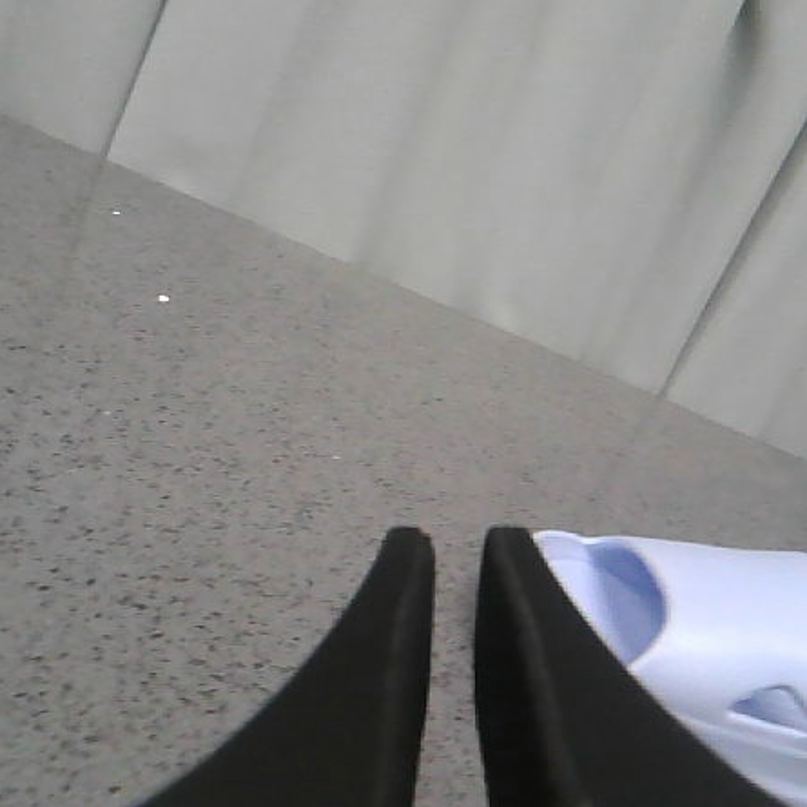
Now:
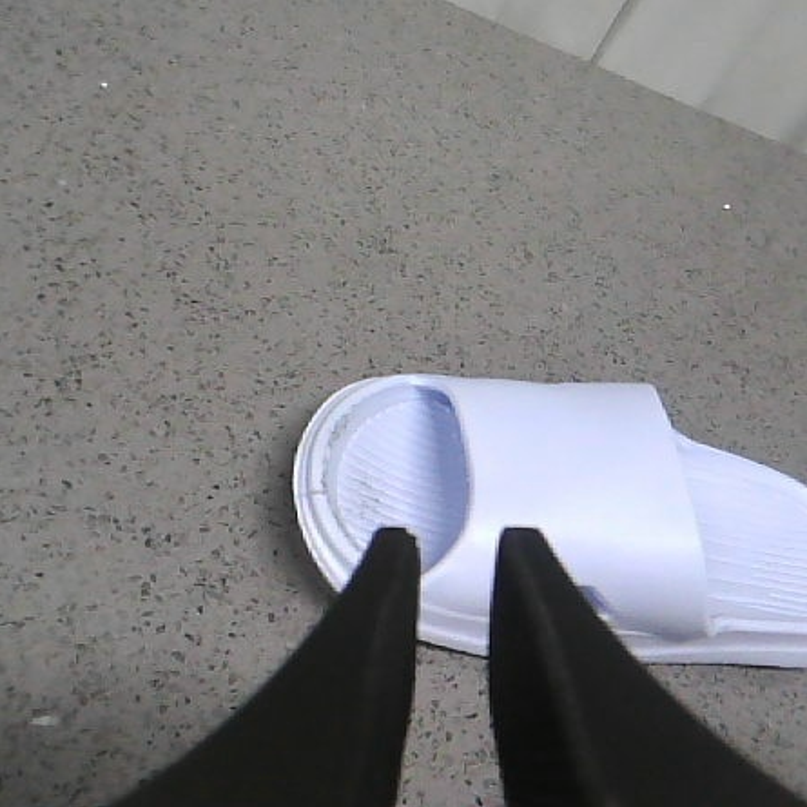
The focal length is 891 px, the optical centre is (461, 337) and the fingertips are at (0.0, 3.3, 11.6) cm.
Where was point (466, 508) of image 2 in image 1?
[663, 615]
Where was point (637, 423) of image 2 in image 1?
out of view
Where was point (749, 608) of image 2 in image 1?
out of view
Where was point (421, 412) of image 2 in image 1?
[591, 573]
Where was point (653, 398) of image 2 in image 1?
out of view
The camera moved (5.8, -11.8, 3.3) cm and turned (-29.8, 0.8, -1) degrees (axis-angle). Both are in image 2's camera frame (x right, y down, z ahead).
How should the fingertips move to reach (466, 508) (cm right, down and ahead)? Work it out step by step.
Same point in image 1: (663, 615)
Lens distortion: small
With the camera's turn undone = (663, 615) rotated by (29.8, -0.8, 1) degrees = (644, 143)
Parallax in y = 143 - 508 = -365 px
Pixels from centre = 143 - 337 = -194 px
Depth = (focal length * move down - pixels from centre * move ahead) / parallax = (891 * (-11.8) - (-194) * 3.3) / (-365) = (-10513.8 - (-640.2)) / (-365) = -9873.6 / (-365) = 27.1 cm
Right of the camera = (x - centre x) * depth / focal length = (466 - 461) * 27.1 / 891 = 0.2 cm
Down from the camera = (y - centre y) * depth / focal length = (508 - 337) * 27.1 / 891 = 5.2 cm
Offset = (right, down, depth) - fingertips = (0.2, 5.2, 27.1) - (0.0, 3.3, 11.6) = (0.2, 1.9, 15.5) cm
Is that point where the fingertips would close? no
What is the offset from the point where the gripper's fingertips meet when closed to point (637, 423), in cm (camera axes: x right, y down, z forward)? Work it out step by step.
Same point in image 1: out of view, so can't triangulate
Estimated depth: about 30.7 cm
Right of the camera = (x - centre x) * depth / focal length = (637 - 461) * 30.7 / 891 = 6.1 cm
Down from the camera = (y - centre y) * depth / focal length = (423 - 337) * 30.7 / 891 = 3.0 cm
Offset = (right, down, depth) - fingertips = (6.1, 3.0, 30.7) - (0.0, 3.3, 11.6) = (6.1, -0.3, 19.1) cm
Is that point where the fingertips would close? no
